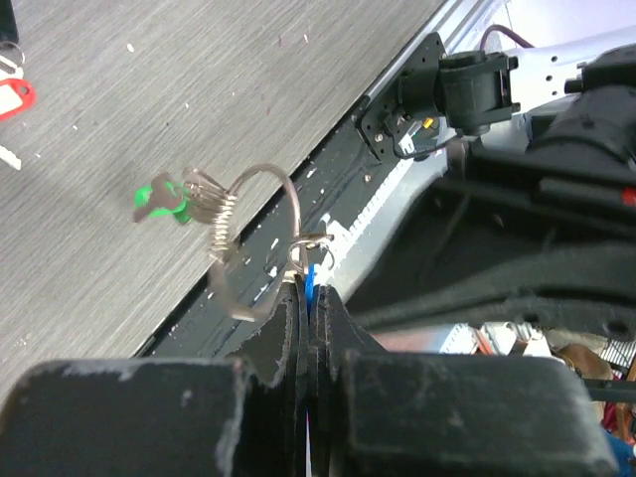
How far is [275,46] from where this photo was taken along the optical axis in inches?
15.84

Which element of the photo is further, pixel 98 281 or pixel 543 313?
pixel 98 281

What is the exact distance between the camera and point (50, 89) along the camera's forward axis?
292 millimetres

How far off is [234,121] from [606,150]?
312mm

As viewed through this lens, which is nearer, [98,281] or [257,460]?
[257,460]

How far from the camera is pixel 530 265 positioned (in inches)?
5.96

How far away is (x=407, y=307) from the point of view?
16.2 cm

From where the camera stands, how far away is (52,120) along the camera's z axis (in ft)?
0.971

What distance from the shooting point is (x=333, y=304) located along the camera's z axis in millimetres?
111

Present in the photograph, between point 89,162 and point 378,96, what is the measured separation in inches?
13.39

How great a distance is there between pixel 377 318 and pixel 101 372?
0.455ft

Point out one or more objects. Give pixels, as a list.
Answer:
- blue-tagged key (310, 281)
- keyring (266, 167)

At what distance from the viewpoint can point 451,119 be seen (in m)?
0.447

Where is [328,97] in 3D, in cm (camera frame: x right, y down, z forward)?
(1.1, -16.8, 45.7)

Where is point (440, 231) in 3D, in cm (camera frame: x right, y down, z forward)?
(5.7, -0.4, 18.2)

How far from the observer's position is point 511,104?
415 mm
